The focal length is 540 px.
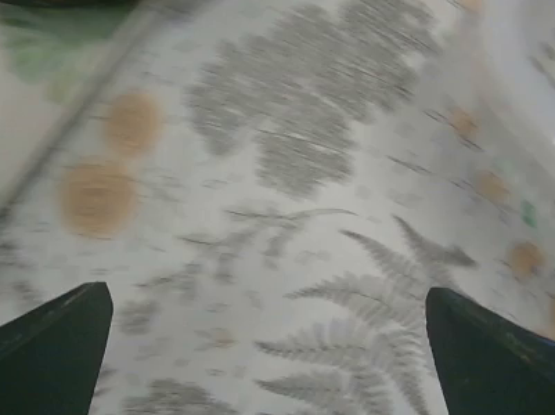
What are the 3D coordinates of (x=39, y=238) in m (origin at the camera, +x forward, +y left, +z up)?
(0.271, 0.120, -0.016)

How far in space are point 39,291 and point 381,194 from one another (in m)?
0.18

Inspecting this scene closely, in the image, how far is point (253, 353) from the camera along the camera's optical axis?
275 mm

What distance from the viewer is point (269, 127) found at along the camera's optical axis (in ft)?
0.90

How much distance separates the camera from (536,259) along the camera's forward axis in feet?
0.92

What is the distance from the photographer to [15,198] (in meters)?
0.27

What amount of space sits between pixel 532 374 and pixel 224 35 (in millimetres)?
228

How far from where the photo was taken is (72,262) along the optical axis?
0.27 metres

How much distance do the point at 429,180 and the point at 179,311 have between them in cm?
14.4

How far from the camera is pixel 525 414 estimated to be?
0.09 meters

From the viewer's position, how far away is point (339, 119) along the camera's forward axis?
277 millimetres

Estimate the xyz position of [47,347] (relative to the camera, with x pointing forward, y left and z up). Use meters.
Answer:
(0.108, 0.047, -0.028)

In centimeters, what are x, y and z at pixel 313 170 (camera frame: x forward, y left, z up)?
(27.6, -1.8, 1.8)

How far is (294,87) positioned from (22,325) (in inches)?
7.78

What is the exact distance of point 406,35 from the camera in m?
0.28

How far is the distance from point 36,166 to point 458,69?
8.60 inches

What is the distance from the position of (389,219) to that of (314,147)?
0.05 m

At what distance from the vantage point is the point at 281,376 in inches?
10.86
